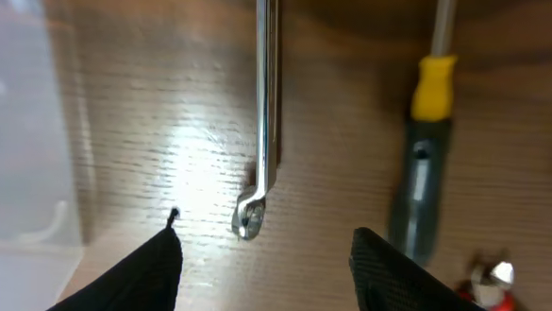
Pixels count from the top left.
Along the gripper's pointing direction, would the screwdriver at (414, 208) lie beyond a 0.061 m advance? (yes/no) No
Looking at the image, how far left or right of the fingertips is the screwdriver at (414, 208)? Give it in metres. right 0.066
